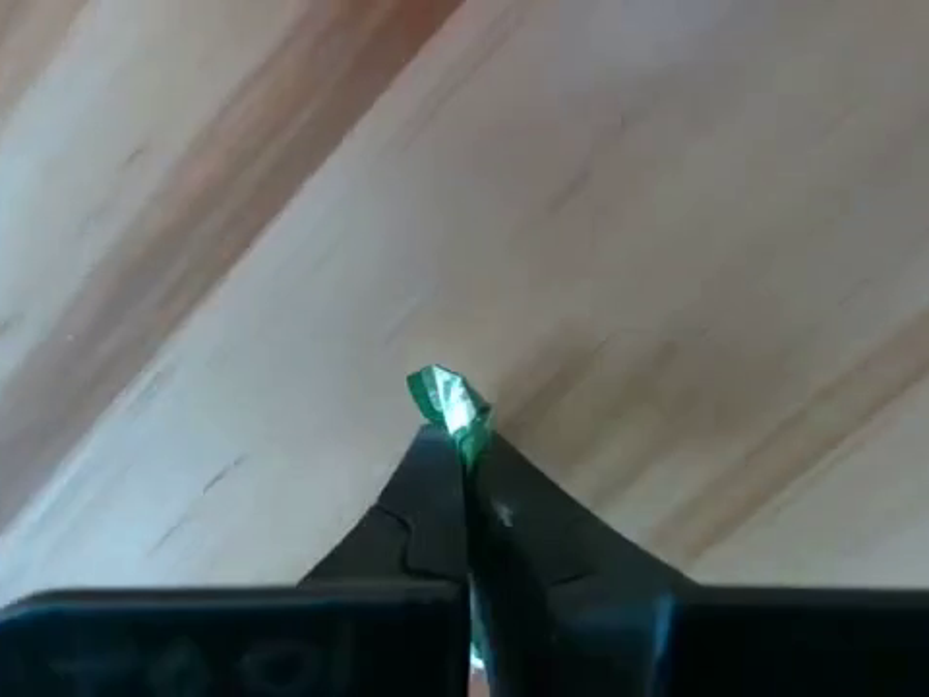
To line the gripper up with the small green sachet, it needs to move 0.003 meters left.
